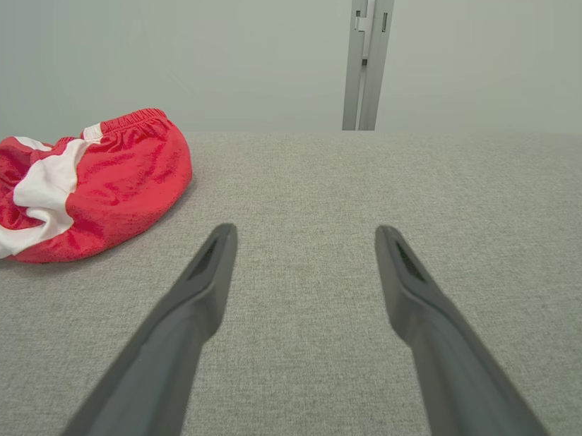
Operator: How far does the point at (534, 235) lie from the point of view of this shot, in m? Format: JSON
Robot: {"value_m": 0.281}
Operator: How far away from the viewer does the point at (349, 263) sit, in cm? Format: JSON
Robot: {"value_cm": 25.5}
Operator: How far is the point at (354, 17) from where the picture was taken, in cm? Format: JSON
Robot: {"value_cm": 69.0}
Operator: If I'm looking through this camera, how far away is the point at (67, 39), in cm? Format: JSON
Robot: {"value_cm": 69.2}
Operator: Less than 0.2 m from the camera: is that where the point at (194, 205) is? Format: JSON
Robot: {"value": false}
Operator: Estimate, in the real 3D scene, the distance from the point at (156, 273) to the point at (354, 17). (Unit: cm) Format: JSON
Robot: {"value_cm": 66.8}
